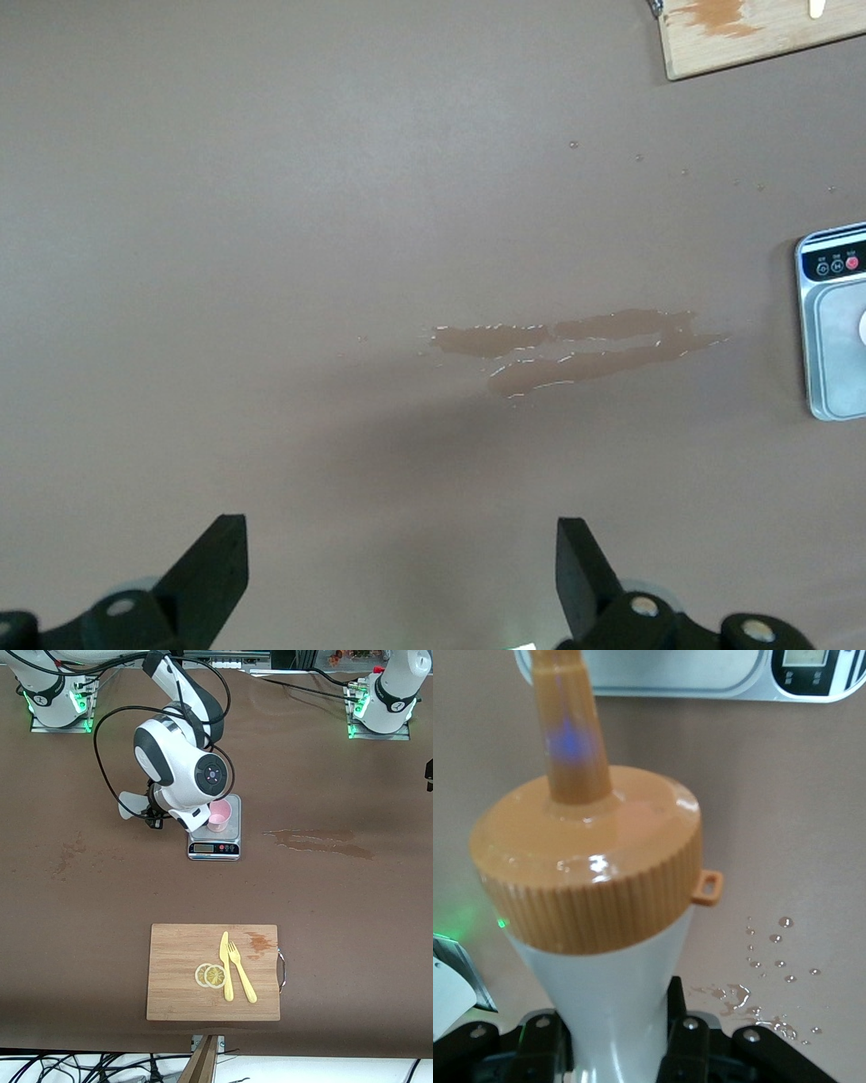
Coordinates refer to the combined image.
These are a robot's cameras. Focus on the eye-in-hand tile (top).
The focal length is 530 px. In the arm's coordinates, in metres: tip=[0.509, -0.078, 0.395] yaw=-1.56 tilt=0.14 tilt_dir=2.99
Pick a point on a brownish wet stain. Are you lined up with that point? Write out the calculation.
Brownish wet stain: at (582, 369)
Spot straight below the gripper: (435, 305)
Offset right in the image ≈ 0.158 m
Offset up in the image ≈ -0.073 m
Image right, in the arm's axes = (cos(yaw), sin(yaw)) = (cos(-1.56), sin(-1.56)) = (0.011, -1.000)
Image up, in the arm's axes = (-sin(yaw), cos(yaw)) = (1.000, 0.011)
Move = offset right × image right + offset up × image up = 0.158 × (0.011, -1.000) + (-0.073) × (1.000, 0.011) = (-0.071, -0.159) m
Goal = tip + move = (0.509, -0.078) + (-0.071, -0.159) = (0.438, -0.237) m
Length of the move = √((-0.071)² + (-0.159)²) = 0.174 m
Lined up (within 0.02 m)? 0.174 ≥ 0.02, so no
